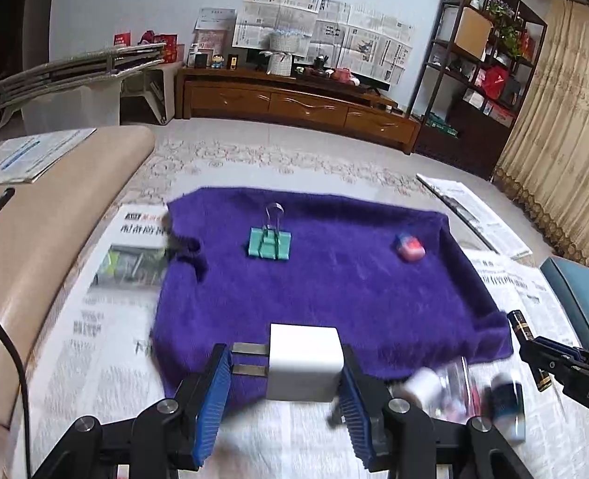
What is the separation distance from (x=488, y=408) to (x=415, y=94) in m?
2.583

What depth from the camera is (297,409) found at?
179mm

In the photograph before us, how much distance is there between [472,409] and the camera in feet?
0.555

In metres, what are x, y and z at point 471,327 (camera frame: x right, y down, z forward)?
(0.200, 0.091, 0.267)

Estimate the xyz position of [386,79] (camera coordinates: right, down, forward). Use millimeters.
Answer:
(695, -1235, 1876)

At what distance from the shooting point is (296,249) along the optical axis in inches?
12.04

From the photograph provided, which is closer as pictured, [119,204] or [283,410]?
[283,410]

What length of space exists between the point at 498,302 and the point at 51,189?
60.4 centimetres

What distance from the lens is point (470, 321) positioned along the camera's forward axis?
0.275m

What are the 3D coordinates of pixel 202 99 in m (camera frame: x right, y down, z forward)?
(-0.613, -0.987, 1.761)

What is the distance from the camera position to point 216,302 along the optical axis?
0.763 ft

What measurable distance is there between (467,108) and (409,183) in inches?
87.52

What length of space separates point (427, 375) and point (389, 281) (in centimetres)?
12.1

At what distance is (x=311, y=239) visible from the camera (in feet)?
1.063

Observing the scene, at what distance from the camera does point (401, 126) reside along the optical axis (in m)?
1.992

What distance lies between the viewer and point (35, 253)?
18.7 cm

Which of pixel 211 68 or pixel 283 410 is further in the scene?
pixel 211 68

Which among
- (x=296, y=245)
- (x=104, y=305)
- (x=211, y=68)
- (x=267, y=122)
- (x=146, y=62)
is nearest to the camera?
(x=104, y=305)

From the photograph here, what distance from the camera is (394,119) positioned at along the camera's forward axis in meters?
1.959

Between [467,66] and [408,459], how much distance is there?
269.3 centimetres

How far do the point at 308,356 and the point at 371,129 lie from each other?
2173mm

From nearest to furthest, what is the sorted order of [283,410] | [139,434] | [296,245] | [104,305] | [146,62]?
[139,434] < [283,410] < [104,305] < [296,245] < [146,62]

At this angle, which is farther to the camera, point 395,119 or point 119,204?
point 395,119
